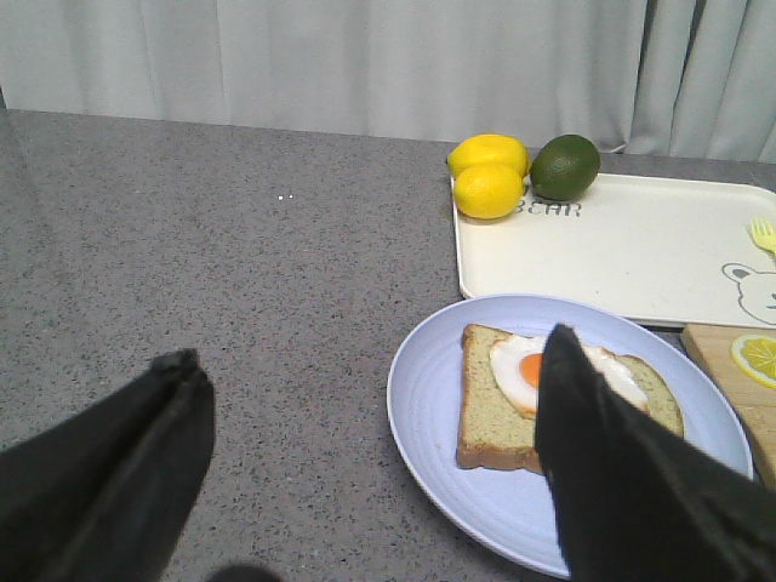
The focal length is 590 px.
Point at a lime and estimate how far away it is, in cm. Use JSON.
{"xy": [566, 164], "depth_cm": 62.6}
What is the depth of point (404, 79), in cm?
74.4
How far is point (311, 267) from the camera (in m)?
0.54
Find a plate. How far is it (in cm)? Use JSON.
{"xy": [502, 508], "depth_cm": 35.2}
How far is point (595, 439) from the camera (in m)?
0.09
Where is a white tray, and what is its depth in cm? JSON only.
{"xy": [656, 251], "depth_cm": 59.0}
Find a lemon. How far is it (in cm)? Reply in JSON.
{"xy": [489, 190], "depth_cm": 58.9}
